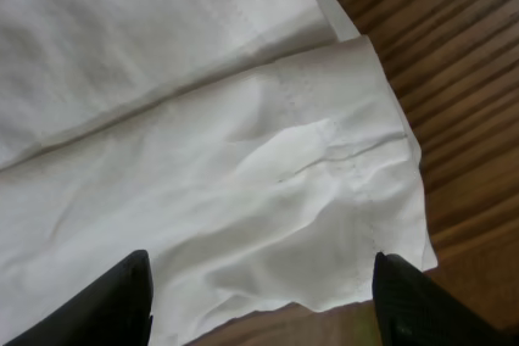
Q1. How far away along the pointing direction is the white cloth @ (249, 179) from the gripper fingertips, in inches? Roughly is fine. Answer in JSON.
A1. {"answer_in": 2}

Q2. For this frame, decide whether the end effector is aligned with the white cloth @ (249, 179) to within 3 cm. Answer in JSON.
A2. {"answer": true}

